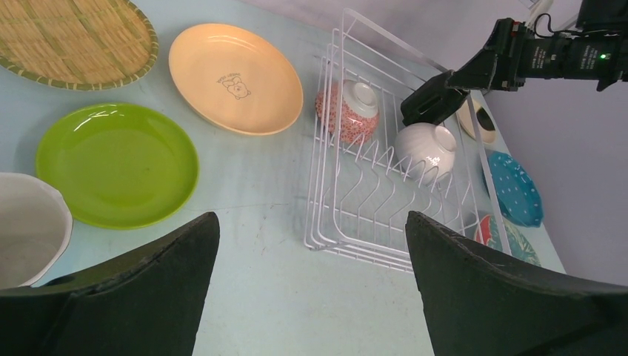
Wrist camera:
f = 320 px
- What gripper opening do I need for the white bowl at pixel 426,144? In centimetres, please.
- roughly 10.4 cm
- When you look at this picture and think about how far things are from the camera, which would you say is nearer, the lime green plate or the rack?
- the lime green plate
